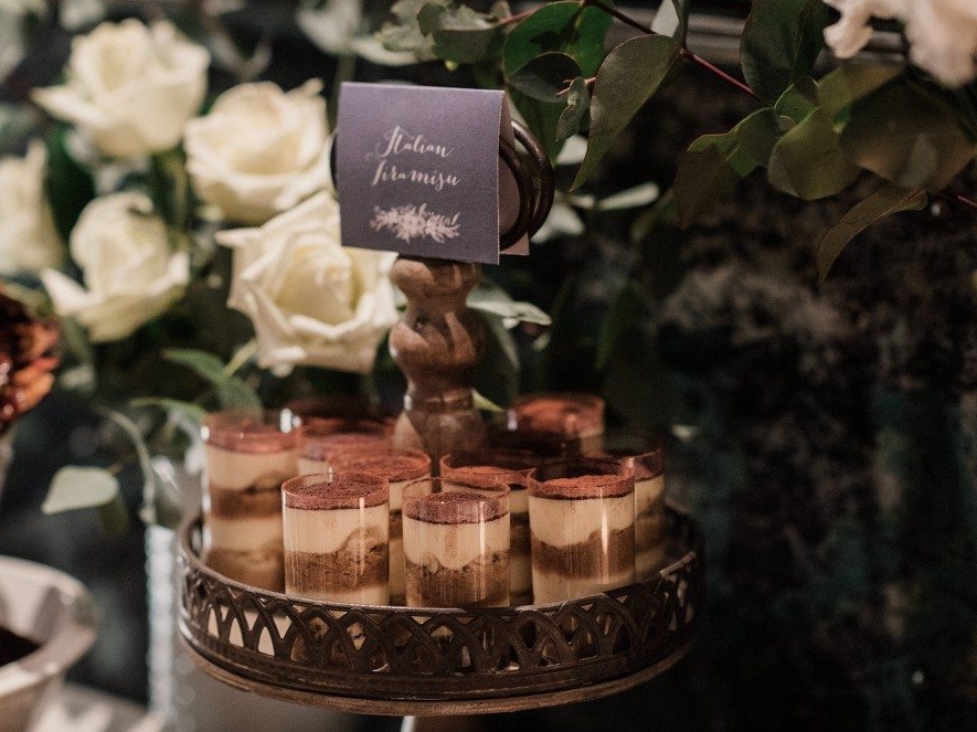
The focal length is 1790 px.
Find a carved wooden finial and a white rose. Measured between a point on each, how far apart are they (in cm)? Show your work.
Carved wooden finial: pixel (437, 356), depth ≈ 87.8 cm
White rose: pixel (311, 289), depth ≈ 95.6 cm
Difference across the image ≈ 7.5 cm
Depth difference = 95.6 − 87.8 = 7.8 cm
Distance = √(difference across the image² + depth difference²) = √(7.5² + 7.8²) = 10.8 cm
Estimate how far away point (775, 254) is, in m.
1.04
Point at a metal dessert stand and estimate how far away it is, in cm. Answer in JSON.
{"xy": [447, 638], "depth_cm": 82.9}
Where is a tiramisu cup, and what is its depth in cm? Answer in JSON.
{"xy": [245, 496], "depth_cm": 90.7}
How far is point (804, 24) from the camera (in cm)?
79.5
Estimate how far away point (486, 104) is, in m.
0.83
